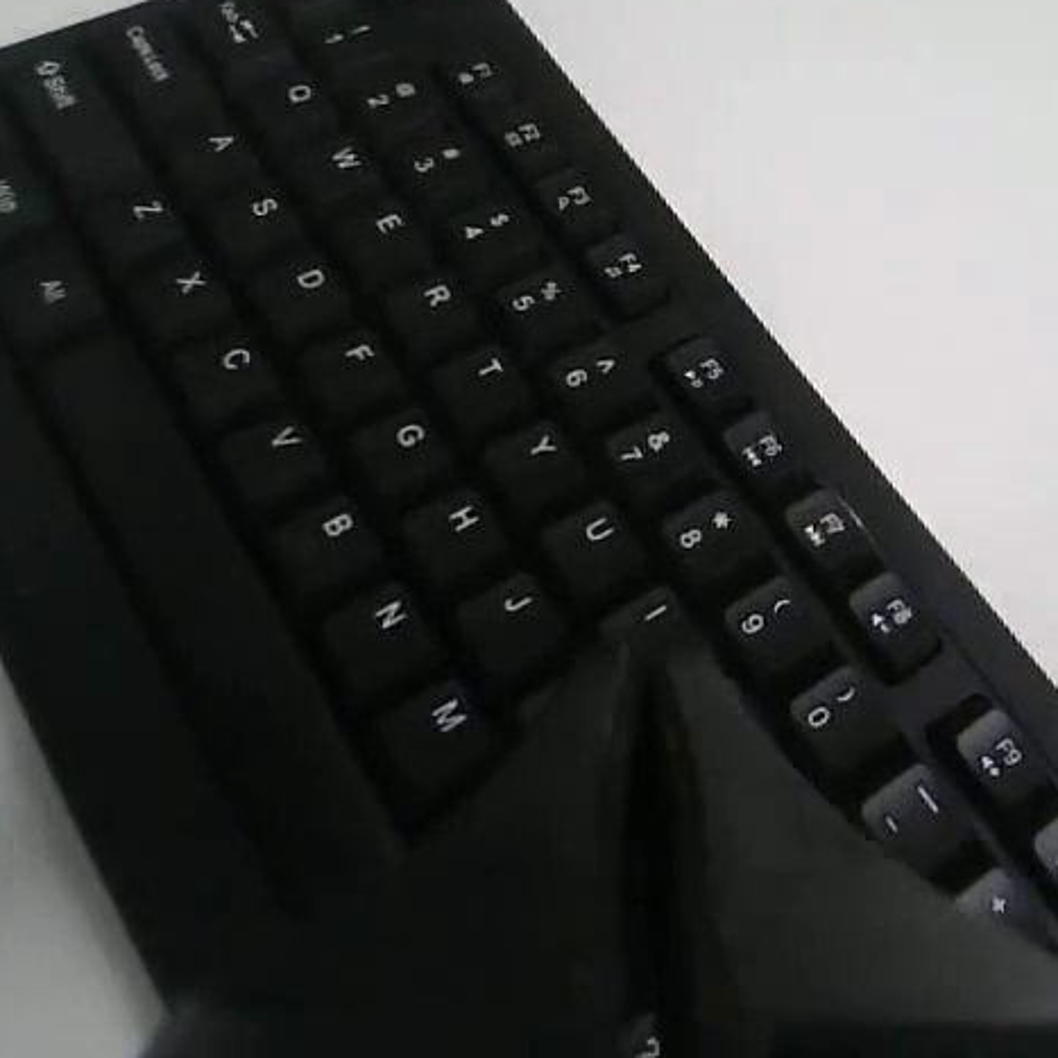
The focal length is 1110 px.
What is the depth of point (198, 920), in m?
0.17
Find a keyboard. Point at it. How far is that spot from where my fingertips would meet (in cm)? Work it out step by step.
Where the fingertips would meet: pixel (642, 782), depth ≈ 12.0 cm
Keyboard: pixel (340, 402), depth ≈ 20.1 cm
Ahead = object depth − fingertip depth = 20.1 − 12.0 = 8.1 cm
Right of the fingertips ≈ -5.3 cm
Down from the fingertips ≈ -4.6 cm
Total distance = √(ahead² + right² + down²) = √(8.1² + (-5.3)² + (-4.6)²) = 10.7 cm
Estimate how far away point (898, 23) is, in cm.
30.4
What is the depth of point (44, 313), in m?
0.20
